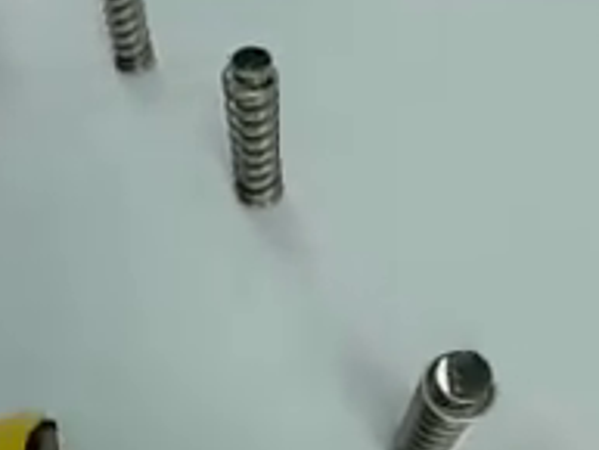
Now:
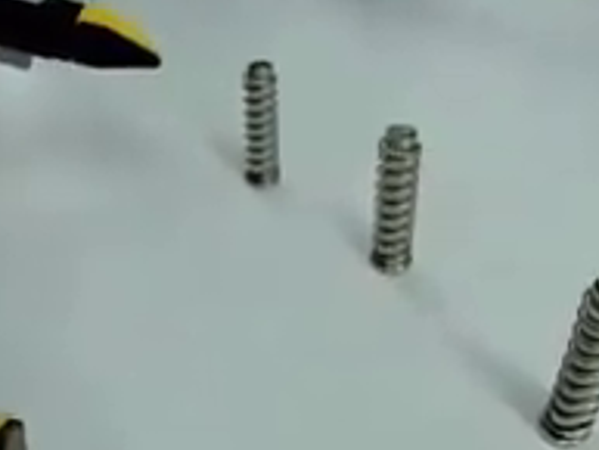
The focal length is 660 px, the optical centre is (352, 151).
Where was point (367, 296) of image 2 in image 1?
[227, 238]
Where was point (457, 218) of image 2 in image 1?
[354, 123]
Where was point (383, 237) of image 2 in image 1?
[246, 172]
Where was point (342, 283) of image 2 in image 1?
[200, 221]
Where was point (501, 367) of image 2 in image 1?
[364, 356]
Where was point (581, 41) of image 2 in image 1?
out of view
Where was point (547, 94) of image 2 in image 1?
out of view
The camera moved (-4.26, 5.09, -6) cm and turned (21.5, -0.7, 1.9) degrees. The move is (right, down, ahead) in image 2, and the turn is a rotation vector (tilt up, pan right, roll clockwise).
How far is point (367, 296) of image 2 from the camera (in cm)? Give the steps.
Match in image 1: (227, 238)
Lens distortion: small
Corrected for the turn = (227, 238) rotated by (-21.5, 0.7, -1.9) degrees = (227, 521)
Shift in y = 521 − 296 = 225 px
Pixels from centre = 521 − 151 = 370 px
Depth = (focal length × move down − pixels from centre × move ahead) ÷ shift = (660 × 5.09 − 370 × (-6)) ÷ 225 = (3359.4 − (-2220)) ÷ 225 = 5579.4 ÷ 225 = 24.8 cm
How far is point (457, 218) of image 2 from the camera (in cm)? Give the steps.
Match in image 1: (354, 123)
Lens distortion: small
Corrected for the turn = (354, 123) rotated by (-21.5, 0.7, -1.9) degrees = (366, 379)
Shift in y = 379 − 218 = 161 px
Pixels from centre = 379 − 151 = 228 px
Depth = (focal length × move down − pixels from centre × move ahead) ÷ shift = (660 × 5.09 − 228 × (-6)) ÷ 161 = (3359.4 − (-1368)) ÷ 161 = 4727.4 ÷ 161 = 29.4 cm
